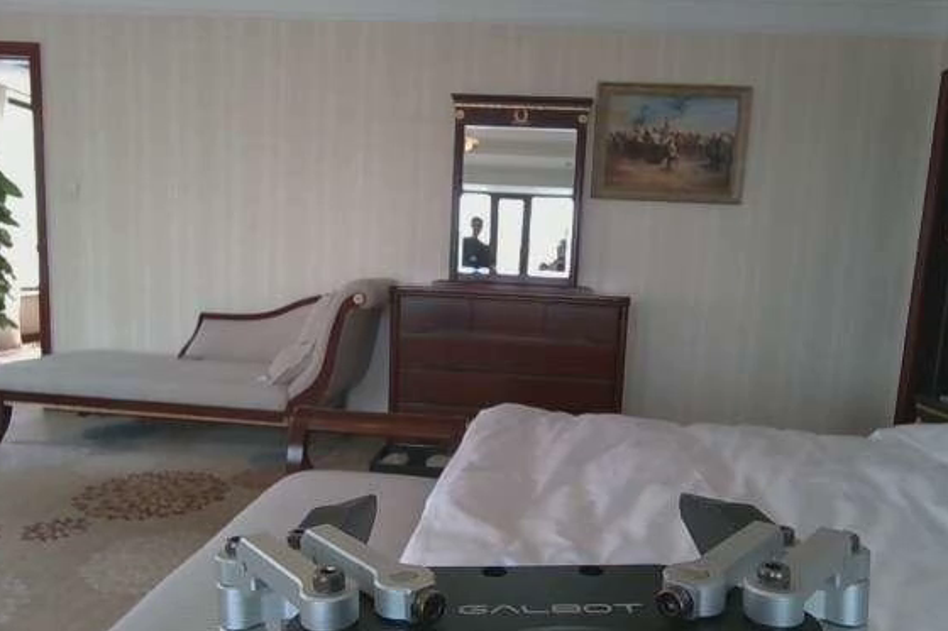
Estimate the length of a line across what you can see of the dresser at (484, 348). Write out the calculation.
Physical span ≈ 111.9 cm
Opposite edges: (392, 347), (624, 351)
Span in pixels = √((624 - 392)² + (351 - 347)²) = 232 px
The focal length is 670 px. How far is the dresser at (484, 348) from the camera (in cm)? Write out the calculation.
Distance from the camera = focal length × physical span / span in pixels = 670 × 111.9 / 232 = 323.2 cm
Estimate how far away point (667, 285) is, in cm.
362.7
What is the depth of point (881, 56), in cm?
341.4
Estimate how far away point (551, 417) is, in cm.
166.7
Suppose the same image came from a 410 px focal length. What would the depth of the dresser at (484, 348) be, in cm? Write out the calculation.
Distance from the camera = focal length × physical span / span in pixels = 410 × 111.9 / 232 = 197.8 cm
